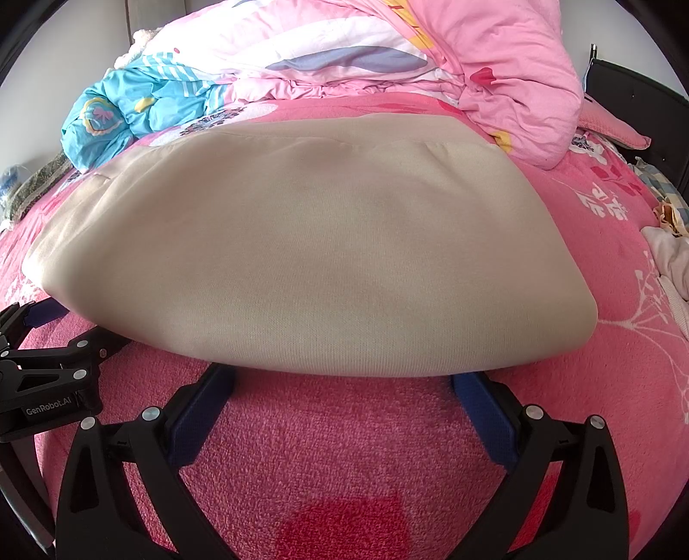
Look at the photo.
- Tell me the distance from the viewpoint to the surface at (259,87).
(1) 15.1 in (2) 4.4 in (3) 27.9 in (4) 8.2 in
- 1
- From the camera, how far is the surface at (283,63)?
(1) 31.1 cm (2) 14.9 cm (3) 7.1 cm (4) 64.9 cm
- 1
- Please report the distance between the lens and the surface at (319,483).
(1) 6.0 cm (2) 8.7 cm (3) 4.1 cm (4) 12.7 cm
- 2
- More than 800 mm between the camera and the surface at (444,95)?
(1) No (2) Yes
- 1
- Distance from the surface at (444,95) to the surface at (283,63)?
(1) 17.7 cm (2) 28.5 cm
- 2
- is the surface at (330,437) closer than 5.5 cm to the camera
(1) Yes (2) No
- 2
